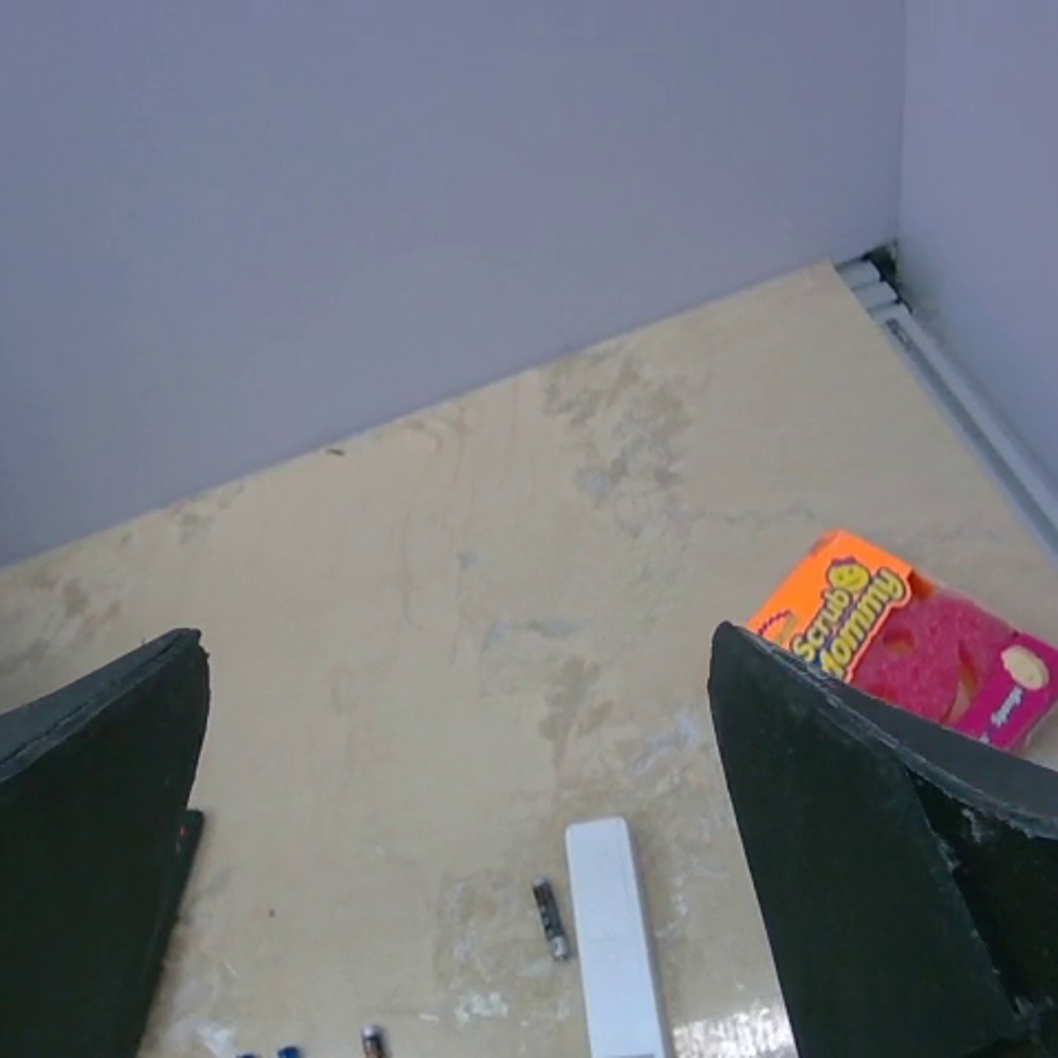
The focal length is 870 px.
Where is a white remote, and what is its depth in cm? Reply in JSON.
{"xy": [609, 913], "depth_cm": 44.3}
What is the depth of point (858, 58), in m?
0.574
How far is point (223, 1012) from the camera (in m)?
0.504
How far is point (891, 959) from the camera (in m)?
0.086
